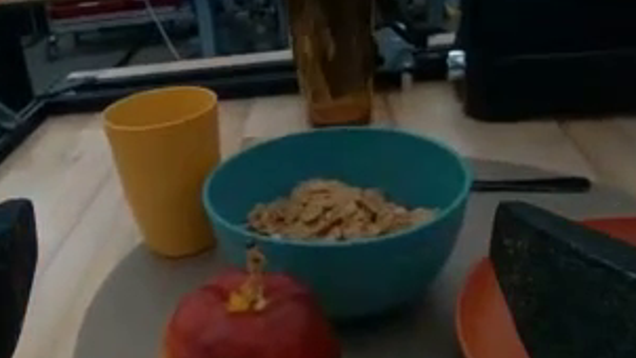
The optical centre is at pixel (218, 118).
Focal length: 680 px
Tell me the coordinates of the cup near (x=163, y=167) in the camera's frame of reference, where the axes are x forward, y left, z up, in meters.

(0.439, 0.035, -0.032)

